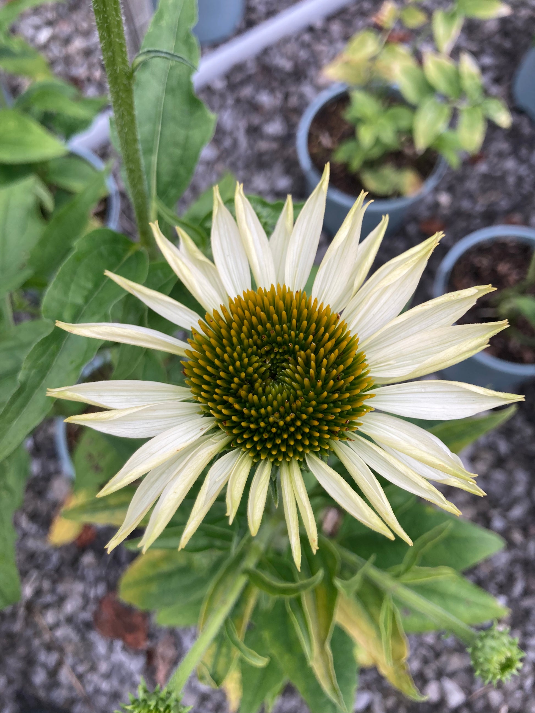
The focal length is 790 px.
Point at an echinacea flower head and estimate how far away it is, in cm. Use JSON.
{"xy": [291, 376], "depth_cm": 17.7}
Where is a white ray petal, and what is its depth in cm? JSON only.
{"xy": [439, 399], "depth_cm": 16.5}
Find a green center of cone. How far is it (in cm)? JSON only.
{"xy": [278, 374], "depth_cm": 17.9}
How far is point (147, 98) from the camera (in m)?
0.193
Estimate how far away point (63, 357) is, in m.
0.170
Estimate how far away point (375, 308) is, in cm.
17.3
